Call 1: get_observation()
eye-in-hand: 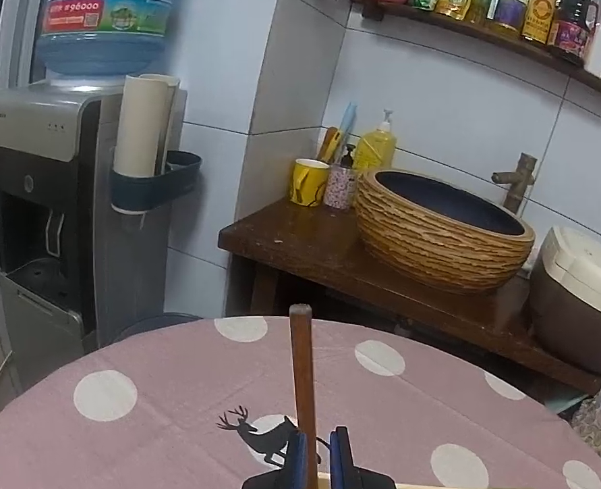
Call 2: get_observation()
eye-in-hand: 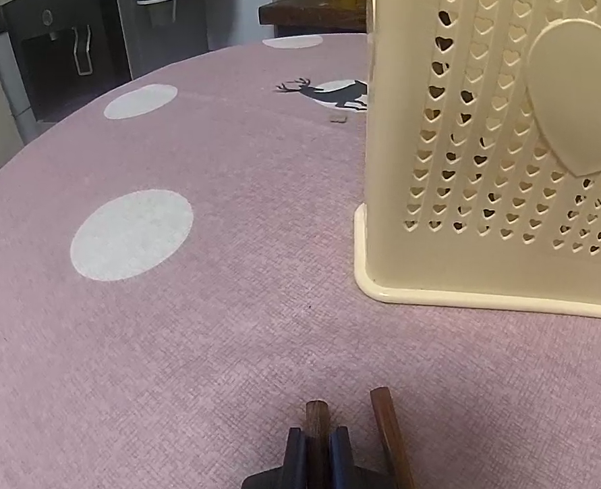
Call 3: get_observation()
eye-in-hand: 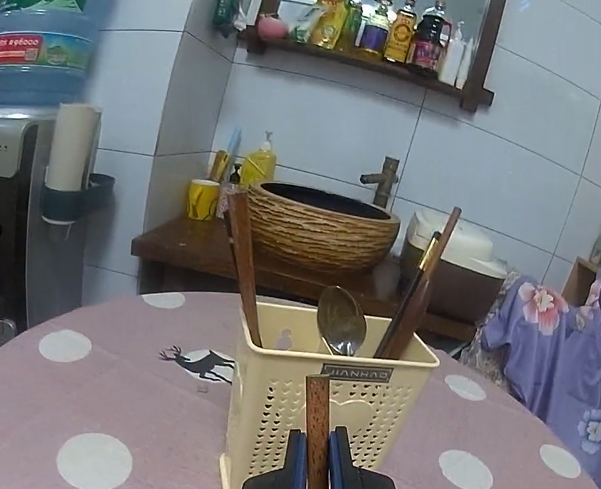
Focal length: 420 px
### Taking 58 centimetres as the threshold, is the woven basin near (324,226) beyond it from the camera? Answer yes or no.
yes

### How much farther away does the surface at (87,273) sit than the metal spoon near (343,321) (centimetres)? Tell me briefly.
67.0 centimetres.

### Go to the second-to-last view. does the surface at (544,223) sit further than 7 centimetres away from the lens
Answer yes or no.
yes

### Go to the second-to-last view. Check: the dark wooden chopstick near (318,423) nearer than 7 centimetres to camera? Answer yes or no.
no

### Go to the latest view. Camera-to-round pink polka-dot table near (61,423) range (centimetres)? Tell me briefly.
Roughly 31.8 centimetres from the viewpoint.

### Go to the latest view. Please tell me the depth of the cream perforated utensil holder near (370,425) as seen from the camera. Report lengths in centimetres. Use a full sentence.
The cream perforated utensil holder near (370,425) sits about 28.8 centimetres away.

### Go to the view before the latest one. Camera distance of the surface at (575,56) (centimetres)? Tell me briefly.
The depth is 8.3 centimetres.

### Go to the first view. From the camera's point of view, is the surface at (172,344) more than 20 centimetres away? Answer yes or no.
yes

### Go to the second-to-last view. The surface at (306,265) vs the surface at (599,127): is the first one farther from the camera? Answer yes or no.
yes

